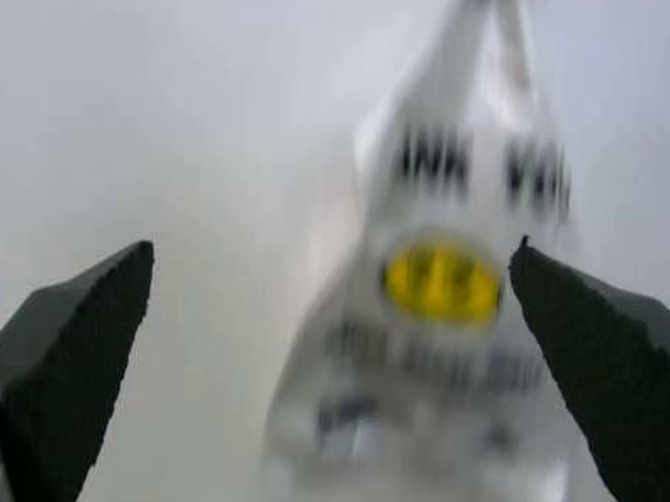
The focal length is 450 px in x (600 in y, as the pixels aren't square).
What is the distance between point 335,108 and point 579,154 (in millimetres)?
246

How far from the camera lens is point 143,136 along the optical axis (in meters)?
0.361

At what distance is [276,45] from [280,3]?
0.95 inches

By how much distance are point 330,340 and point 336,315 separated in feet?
0.065

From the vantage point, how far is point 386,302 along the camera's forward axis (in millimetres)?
439

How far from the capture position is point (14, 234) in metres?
0.355

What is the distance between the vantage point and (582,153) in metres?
0.462

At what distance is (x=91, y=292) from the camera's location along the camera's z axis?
0.089m

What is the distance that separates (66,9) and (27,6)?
0.091ft

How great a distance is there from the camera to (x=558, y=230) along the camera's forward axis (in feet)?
1.395

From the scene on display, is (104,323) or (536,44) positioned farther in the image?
(536,44)

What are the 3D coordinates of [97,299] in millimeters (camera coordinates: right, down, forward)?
(-49, 8, 90)

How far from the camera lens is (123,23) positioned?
33.7cm

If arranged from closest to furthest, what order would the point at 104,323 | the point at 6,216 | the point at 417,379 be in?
the point at 104,323 < the point at 6,216 < the point at 417,379

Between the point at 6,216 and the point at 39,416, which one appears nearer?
the point at 39,416

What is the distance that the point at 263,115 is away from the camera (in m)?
0.380

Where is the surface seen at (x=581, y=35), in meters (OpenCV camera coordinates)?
(0.221, -0.145, 0.431)

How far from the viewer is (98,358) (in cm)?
9.1

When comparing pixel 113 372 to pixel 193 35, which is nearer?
pixel 113 372

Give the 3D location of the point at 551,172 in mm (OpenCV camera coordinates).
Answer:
(188, -51, 414)

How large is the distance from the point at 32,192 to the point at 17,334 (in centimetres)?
33.5

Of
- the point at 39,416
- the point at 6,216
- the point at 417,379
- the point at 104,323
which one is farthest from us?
the point at 417,379

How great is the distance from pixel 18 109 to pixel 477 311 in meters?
0.411
